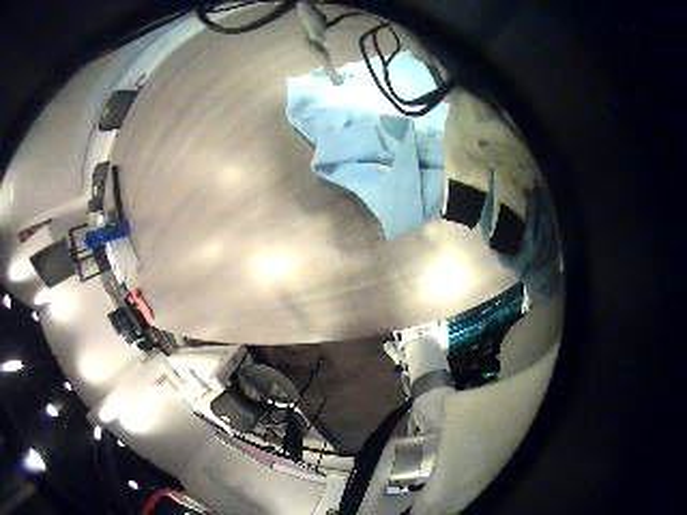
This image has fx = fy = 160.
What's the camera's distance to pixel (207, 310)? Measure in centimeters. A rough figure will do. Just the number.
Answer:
46
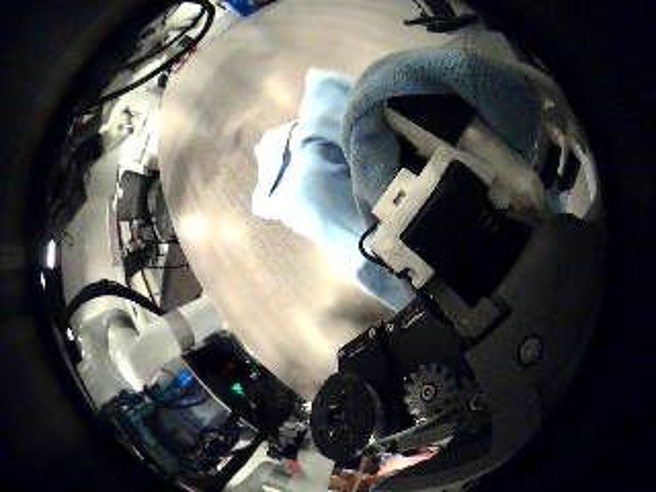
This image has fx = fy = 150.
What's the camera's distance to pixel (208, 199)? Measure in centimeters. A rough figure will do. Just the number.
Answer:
20
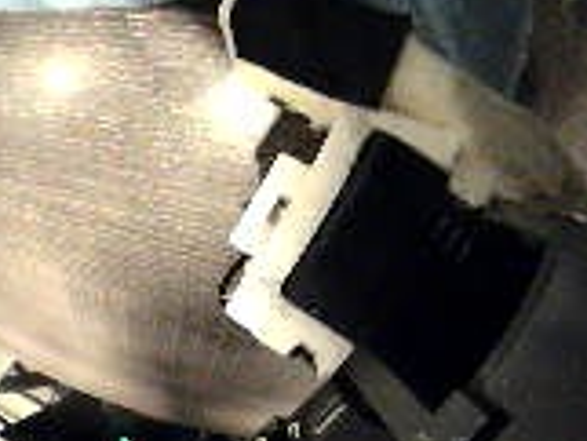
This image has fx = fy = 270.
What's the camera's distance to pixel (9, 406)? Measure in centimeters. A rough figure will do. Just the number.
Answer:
202
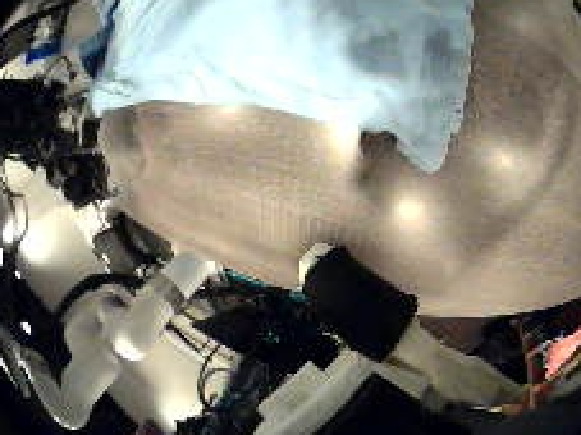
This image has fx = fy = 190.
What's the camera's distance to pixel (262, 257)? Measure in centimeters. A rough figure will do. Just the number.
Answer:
26
